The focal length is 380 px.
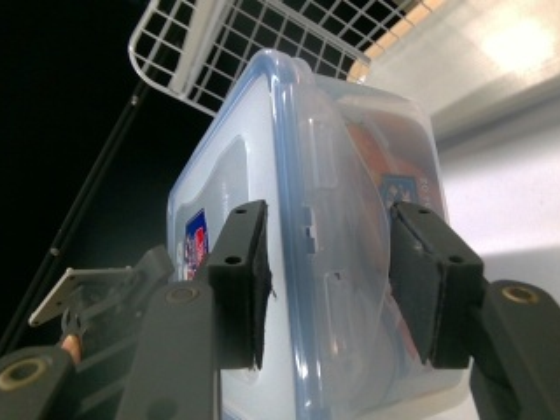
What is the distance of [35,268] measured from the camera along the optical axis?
1124 mm

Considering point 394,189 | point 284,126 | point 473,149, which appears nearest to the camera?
point 284,126

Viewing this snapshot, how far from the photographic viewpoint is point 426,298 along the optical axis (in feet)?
0.259

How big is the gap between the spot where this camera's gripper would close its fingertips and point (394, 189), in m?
0.036

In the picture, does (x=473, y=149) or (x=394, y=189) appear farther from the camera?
(x=473, y=149)

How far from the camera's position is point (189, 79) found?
339mm

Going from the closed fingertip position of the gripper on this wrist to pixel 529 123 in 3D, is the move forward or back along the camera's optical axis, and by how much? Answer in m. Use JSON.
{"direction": "forward", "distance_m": 0.104}

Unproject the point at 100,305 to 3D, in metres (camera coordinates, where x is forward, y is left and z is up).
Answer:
(0.258, 0.119, -0.064)

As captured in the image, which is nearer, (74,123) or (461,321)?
(461,321)

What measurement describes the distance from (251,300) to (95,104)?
1.409 metres

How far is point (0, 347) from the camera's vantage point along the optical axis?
1.077m

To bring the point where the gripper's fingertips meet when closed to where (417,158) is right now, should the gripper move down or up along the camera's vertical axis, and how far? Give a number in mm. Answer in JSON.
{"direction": "up", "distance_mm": 27}

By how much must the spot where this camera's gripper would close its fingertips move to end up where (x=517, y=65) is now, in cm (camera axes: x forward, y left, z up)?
(11.3, -13.1, 9.5)

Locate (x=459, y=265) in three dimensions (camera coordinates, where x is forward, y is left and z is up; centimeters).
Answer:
(7.1, -3.5, -1.1)

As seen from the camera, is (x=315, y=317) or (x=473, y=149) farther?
(x=473, y=149)

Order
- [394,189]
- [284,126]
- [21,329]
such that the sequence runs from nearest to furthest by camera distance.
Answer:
[284,126] < [394,189] < [21,329]

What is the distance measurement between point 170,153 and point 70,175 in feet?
1.022

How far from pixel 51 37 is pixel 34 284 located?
2.622 ft

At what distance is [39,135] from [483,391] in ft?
4.616

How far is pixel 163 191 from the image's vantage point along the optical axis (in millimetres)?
1286

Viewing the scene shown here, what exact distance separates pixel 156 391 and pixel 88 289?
30.1cm

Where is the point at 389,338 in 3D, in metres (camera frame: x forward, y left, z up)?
(0.099, -0.029, -0.034)

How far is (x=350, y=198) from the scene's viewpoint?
10.7 cm

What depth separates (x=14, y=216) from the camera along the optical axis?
113.2 cm

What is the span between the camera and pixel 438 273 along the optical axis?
0.074 m

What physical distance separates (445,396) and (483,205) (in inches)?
6.04

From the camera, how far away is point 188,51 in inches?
11.73
